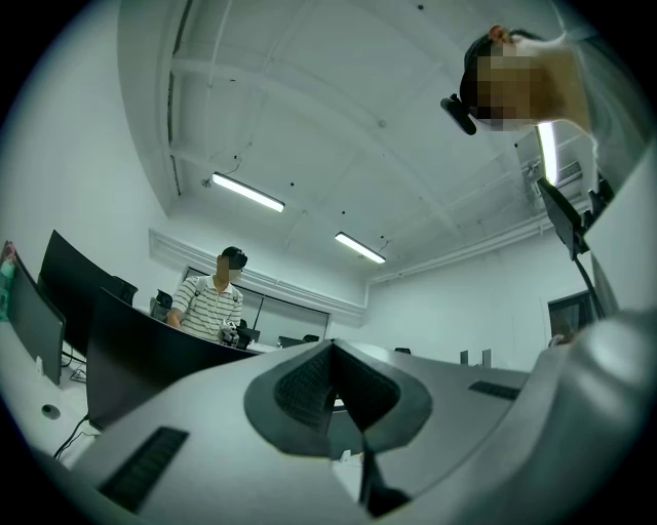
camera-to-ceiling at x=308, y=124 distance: 1.66 m
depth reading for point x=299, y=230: 3.57 m
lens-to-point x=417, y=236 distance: 3.16 m
